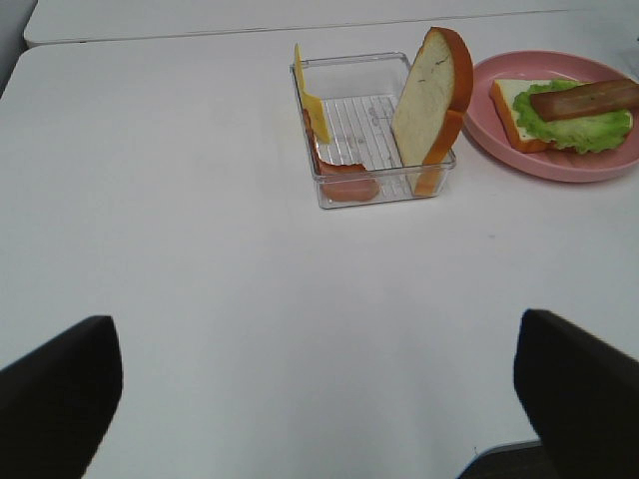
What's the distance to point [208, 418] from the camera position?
It's 0.35 metres away.
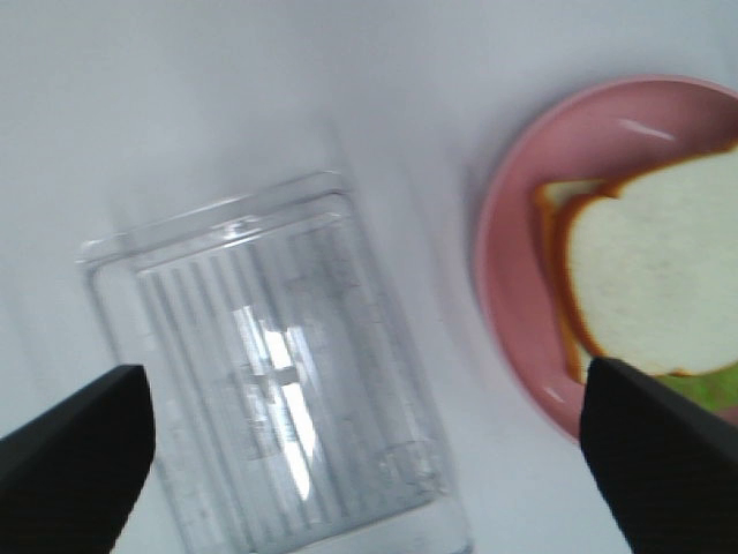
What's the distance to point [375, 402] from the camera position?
It's 0.32 metres away.
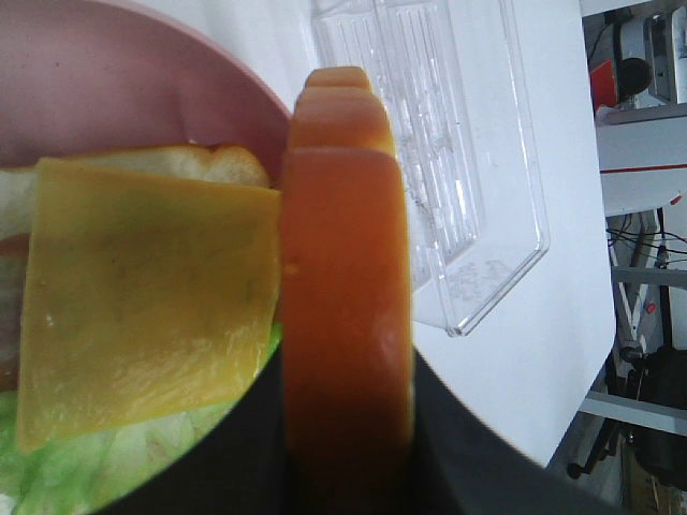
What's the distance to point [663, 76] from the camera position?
It's 2.90 metres away.
